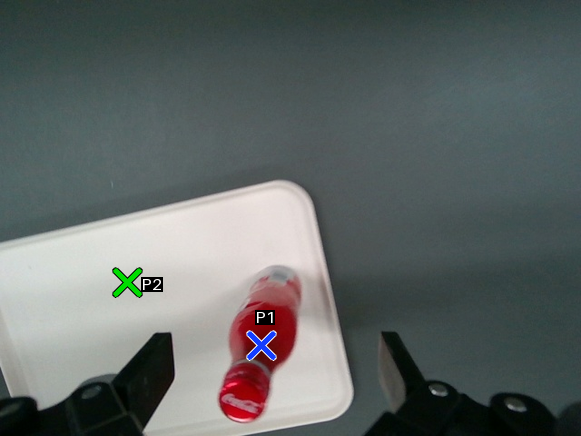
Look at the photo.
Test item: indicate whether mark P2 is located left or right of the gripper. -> Left
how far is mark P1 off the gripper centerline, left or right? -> 0.8 centimetres to the left
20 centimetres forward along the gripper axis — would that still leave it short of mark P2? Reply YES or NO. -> NO
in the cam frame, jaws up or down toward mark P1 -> Down
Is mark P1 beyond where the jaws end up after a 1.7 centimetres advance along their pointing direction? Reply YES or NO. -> YES
